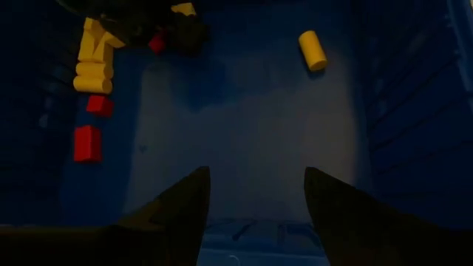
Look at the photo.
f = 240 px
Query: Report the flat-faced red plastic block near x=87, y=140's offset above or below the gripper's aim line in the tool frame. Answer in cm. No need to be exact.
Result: down by 9 centimetres
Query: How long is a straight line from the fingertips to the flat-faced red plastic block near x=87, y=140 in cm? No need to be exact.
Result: 39 centimetres
